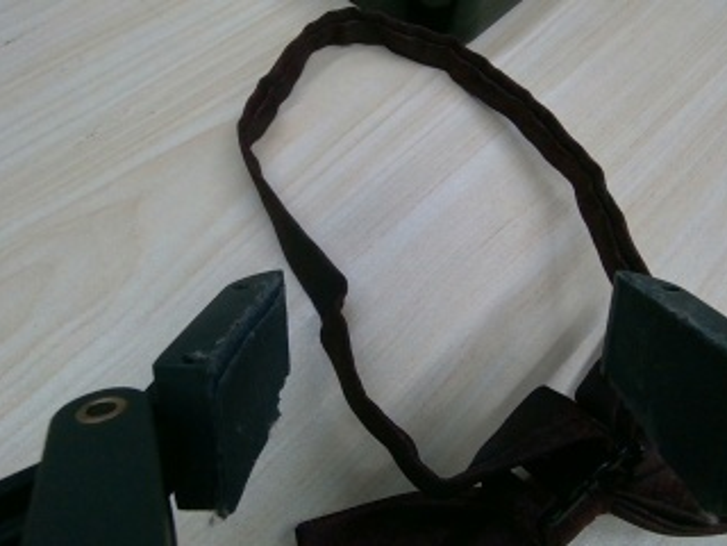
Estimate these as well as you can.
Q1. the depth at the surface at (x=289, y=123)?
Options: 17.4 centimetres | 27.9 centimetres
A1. 17.4 centimetres

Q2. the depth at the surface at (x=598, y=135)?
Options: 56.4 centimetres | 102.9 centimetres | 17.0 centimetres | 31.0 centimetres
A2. 17.0 centimetres

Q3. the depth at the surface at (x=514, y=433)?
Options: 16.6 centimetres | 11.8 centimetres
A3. 11.8 centimetres

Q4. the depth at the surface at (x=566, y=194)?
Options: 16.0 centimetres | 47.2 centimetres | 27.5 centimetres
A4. 16.0 centimetres

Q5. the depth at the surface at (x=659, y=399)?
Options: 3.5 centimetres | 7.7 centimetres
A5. 7.7 centimetres

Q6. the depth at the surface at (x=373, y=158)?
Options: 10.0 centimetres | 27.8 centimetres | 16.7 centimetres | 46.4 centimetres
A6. 16.7 centimetres

